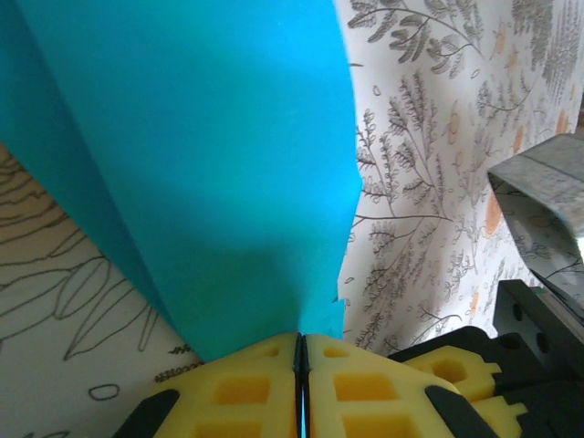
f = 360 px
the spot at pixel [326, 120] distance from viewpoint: 9 centimetres.
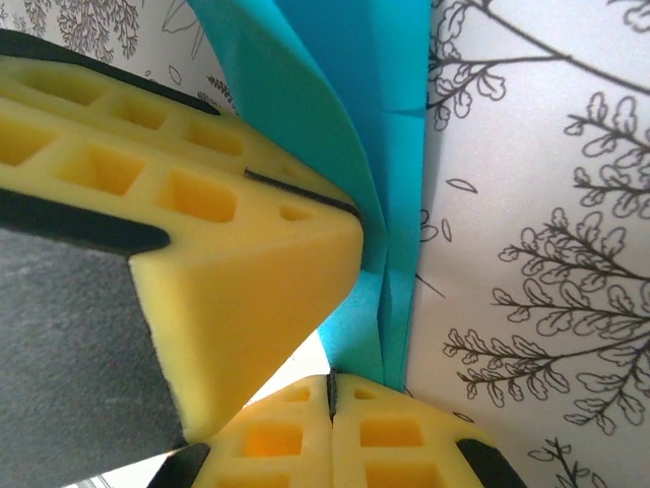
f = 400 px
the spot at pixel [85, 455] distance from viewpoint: 6 centimetres.
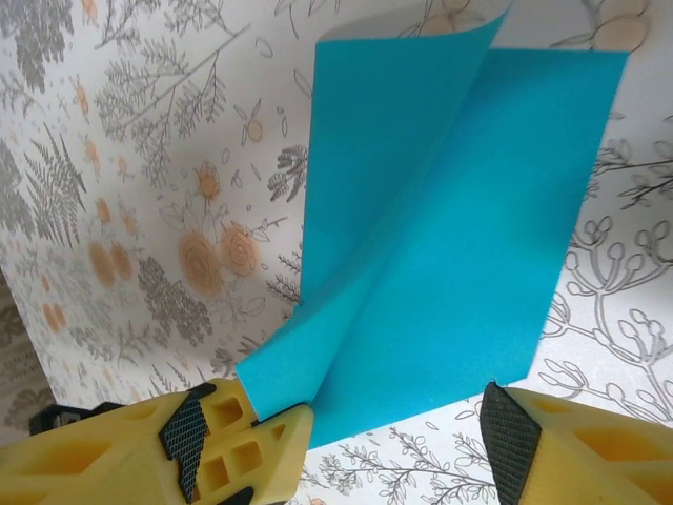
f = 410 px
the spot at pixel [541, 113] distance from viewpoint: 11 centimetres.
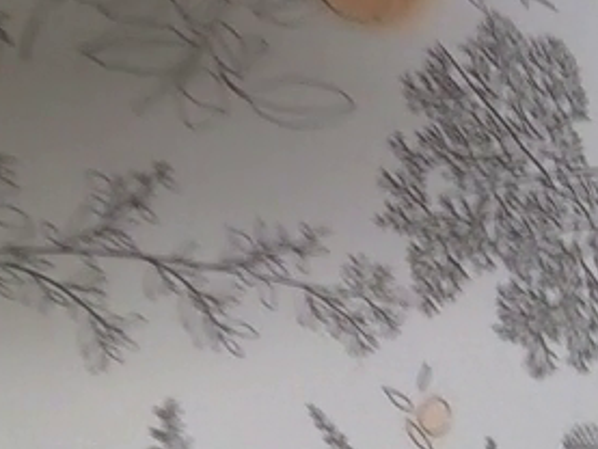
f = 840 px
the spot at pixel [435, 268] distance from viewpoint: 17 centimetres.
